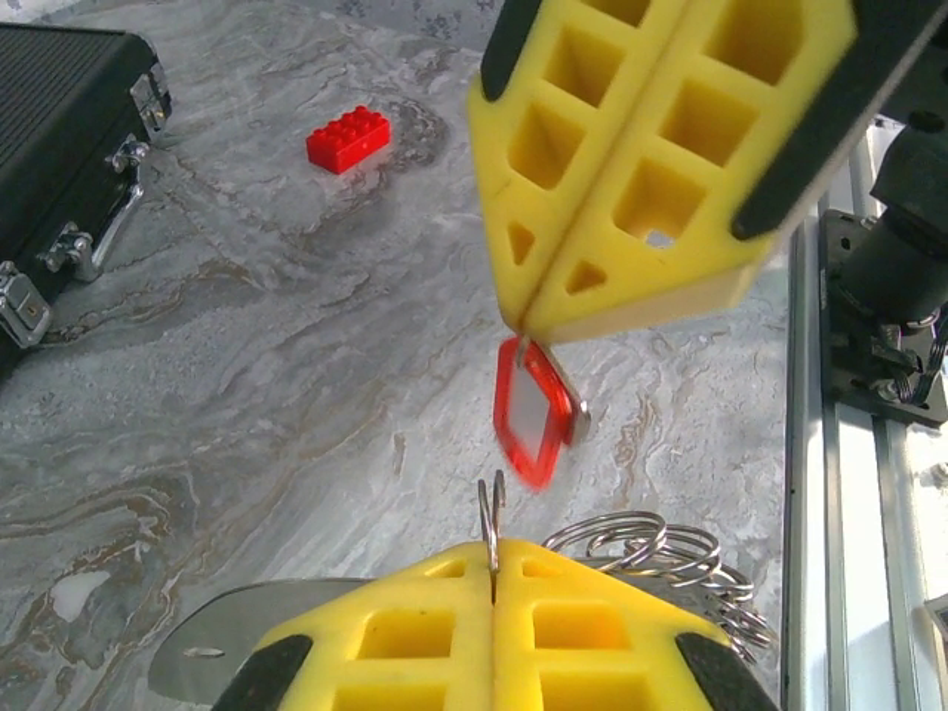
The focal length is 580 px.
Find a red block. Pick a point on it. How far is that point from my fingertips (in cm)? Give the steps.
Where the fingertips would meet: pixel (489, 575), depth ~ 9.3 cm
Red block: pixel (350, 137), depth ~ 44.3 cm
Forward = object depth - fingertip depth = 44.3 - 9.3 = 35.0 cm
Right of the fingertips ~ -10.1 cm
Down from the fingertips ~ -20.3 cm
Straight-line distance = sqrt(forward**2 + right**2 + down**2) = sqrt(35.0**2 + (-10.1)**2 + (-20.3)**2) = 41.7 cm
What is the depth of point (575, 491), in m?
0.295
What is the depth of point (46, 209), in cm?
31.3
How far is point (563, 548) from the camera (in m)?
0.275
